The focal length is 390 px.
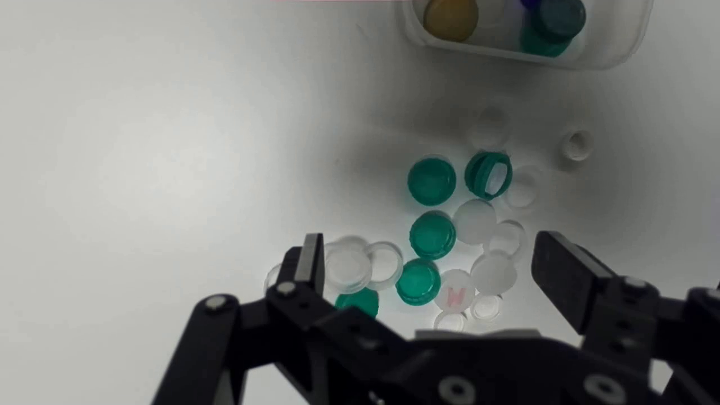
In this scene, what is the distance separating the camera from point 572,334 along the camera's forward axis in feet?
1.32

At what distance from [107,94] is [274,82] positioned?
0.11 metres

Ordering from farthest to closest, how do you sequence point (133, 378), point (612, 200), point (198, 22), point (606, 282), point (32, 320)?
point (612, 200), point (133, 378), point (32, 320), point (198, 22), point (606, 282)

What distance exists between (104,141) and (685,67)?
1.606ft

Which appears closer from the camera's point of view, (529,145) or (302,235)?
(302,235)

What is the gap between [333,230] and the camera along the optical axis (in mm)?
321

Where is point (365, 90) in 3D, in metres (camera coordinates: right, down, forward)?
(0.009, -0.087, 0.299)

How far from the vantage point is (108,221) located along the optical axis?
0.936 ft

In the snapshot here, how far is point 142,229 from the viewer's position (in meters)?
0.29

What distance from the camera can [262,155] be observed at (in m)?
0.30

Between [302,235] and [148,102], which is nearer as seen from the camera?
[148,102]

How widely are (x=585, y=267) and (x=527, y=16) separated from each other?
24.7 centimetres

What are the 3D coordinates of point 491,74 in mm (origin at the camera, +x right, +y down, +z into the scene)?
(113, -104, 316)

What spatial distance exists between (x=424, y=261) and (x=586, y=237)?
167mm

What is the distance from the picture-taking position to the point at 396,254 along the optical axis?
33.5 cm

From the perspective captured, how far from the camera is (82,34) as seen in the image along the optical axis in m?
0.25

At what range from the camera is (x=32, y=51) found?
25.1 centimetres

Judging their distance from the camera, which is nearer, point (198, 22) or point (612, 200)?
point (198, 22)

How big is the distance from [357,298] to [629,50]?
31.8 centimetres

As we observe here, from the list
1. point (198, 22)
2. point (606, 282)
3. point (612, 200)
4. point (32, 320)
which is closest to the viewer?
point (606, 282)

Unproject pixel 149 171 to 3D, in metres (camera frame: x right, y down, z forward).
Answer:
(-0.150, -0.022, 0.282)

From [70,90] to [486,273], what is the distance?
13.98 inches

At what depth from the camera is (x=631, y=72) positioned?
34.0 cm
